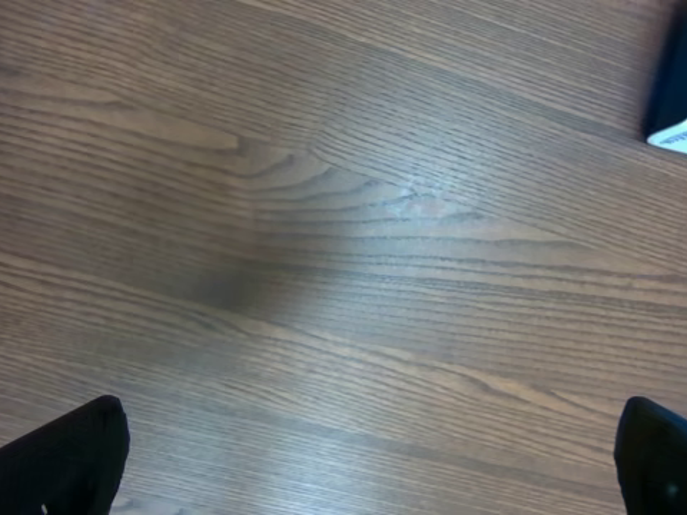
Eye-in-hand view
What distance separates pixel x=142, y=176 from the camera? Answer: 328 mm
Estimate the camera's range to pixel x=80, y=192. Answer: 326 mm
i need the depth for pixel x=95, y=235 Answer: 330 mm
